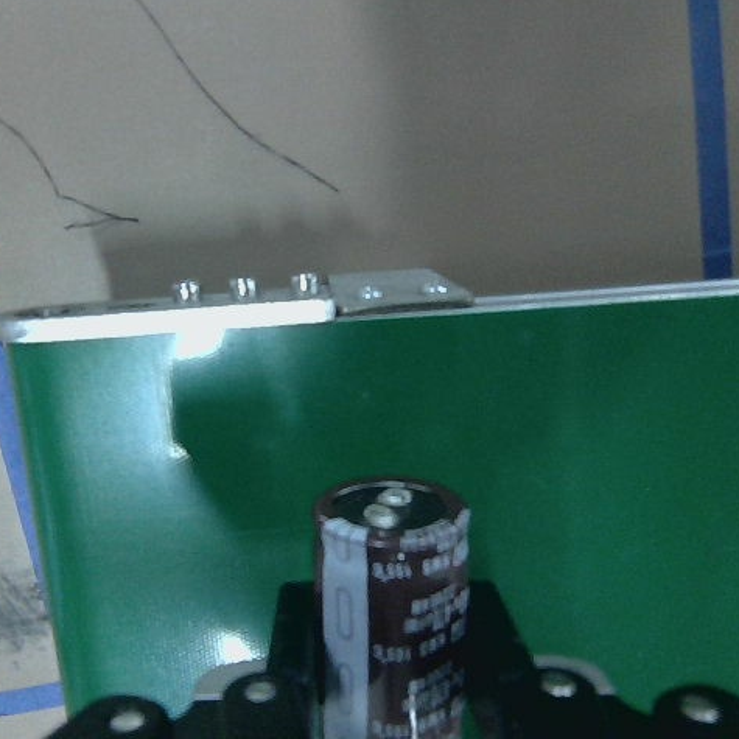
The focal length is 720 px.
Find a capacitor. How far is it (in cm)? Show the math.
Pixel: (392, 591)
Opposite edges: (319, 608), (465, 608)
Size in the image = 465 - 319 = 146 px
Real size ≈ 2.7 cm
Distance = focal length · real size / size in the image = 720 · 2.7 / 146 = 13.3 cm
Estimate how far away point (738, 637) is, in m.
0.191
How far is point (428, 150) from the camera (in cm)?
23.1
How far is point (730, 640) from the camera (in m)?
0.191
